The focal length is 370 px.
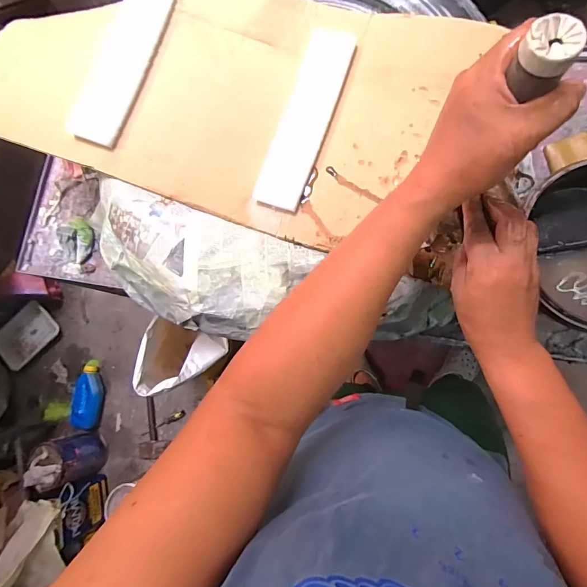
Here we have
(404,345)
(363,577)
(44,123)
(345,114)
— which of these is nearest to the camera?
(363,577)

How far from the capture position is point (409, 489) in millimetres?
308

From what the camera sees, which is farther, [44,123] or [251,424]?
[44,123]

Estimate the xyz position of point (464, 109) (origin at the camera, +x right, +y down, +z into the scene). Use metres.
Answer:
(0.121, -0.131, 0.252)

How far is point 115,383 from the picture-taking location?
5.273 feet

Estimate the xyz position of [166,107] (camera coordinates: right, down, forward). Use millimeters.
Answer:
(-201, -295, 586)

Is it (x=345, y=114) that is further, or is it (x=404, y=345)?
(x=404, y=345)

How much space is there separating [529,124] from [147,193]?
0.522m

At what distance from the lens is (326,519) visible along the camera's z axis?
0.849 ft

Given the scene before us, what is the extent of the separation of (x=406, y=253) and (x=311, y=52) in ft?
1.493

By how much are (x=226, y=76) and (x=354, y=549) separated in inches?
25.34

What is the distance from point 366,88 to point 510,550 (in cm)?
59.3

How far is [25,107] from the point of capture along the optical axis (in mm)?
745

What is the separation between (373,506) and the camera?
278 millimetres

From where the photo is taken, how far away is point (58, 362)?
1639 millimetres

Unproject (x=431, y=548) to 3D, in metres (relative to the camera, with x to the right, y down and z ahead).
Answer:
(0.100, 0.183, 0.265)

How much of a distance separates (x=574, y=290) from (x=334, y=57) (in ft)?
1.718

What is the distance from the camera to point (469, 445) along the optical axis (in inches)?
15.49

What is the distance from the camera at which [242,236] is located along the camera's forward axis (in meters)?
0.577

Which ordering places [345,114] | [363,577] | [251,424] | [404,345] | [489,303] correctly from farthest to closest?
[404,345], [345,114], [489,303], [251,424], [363,577]

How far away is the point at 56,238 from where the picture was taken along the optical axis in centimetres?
87.0

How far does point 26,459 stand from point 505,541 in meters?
1.700

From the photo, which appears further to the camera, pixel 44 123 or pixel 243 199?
pixel 44 123
